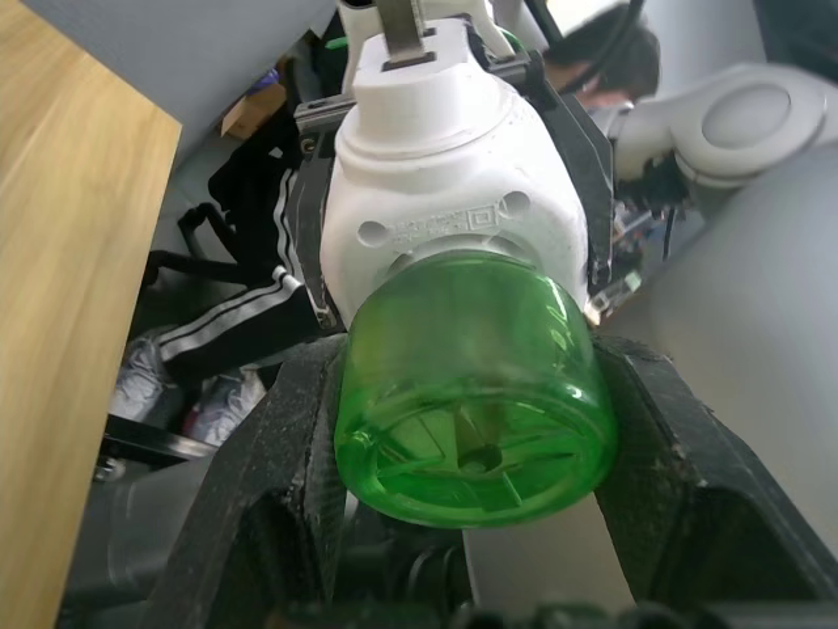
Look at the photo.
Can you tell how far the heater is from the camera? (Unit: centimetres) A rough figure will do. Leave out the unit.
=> 9
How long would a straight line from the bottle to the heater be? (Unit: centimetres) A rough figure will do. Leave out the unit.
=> 4
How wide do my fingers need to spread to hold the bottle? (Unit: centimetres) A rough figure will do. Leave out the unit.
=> 4
